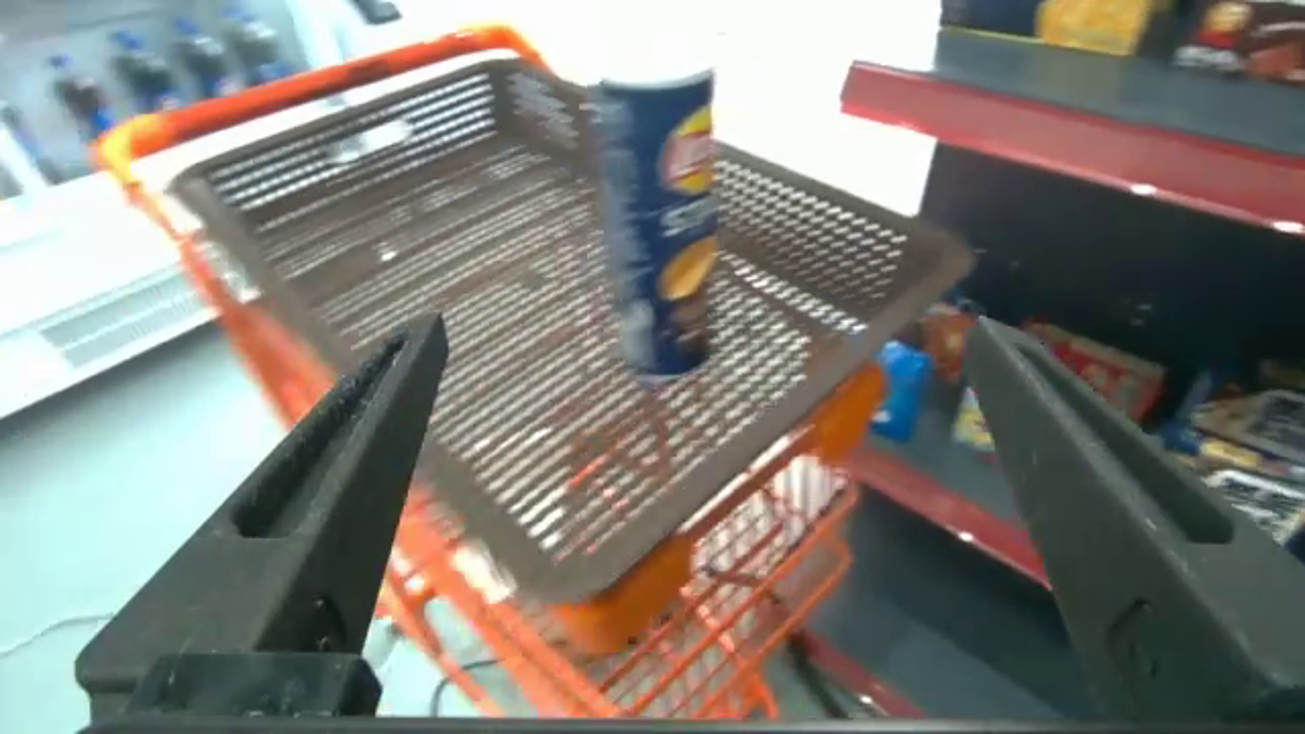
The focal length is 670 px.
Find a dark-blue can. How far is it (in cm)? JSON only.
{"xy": [655, 115], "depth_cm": 32.7}
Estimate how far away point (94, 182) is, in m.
1.28
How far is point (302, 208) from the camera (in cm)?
61.5
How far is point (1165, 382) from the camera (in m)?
0.71
